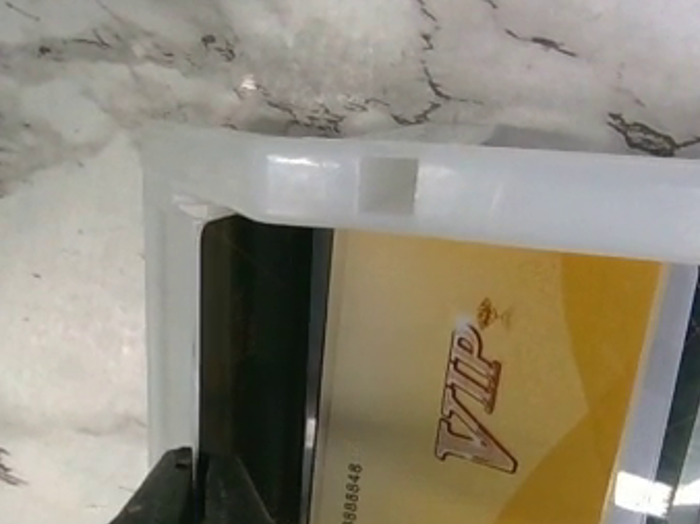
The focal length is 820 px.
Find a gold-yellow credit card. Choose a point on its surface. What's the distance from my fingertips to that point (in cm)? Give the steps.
Where the fingertips would meet: at (202, 469), depth: about 14.9 cm
Gold-yellow credit card: at (479, 375), depth: about 15.2 cm
Ahead = object depth - fingertip depth = 15.2 - 14.9 = 0.3 cm
Right of the fingertips: about 5.2 cm
Down from the fingertips: about -1.7 cm
Total distance = sqrt(ahead^2 + right^2 + down^2) = sqrt(0.3^2 + 5.2^2 + (-1.7)^2) = 5.5 cm
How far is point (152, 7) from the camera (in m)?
0.179
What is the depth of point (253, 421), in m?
0.164
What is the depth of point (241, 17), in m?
0.173
